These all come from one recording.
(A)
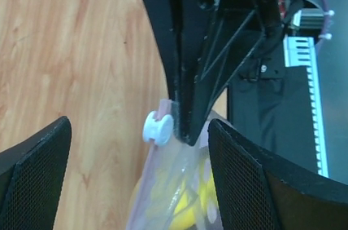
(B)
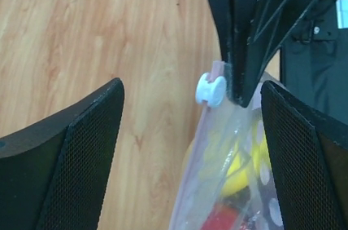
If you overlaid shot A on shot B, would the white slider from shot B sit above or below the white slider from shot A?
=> above
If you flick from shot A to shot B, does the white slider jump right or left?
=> right
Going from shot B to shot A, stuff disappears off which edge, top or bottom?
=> bottom
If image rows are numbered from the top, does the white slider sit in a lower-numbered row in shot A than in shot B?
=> no
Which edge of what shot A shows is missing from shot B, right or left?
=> right
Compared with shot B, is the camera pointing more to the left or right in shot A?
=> right
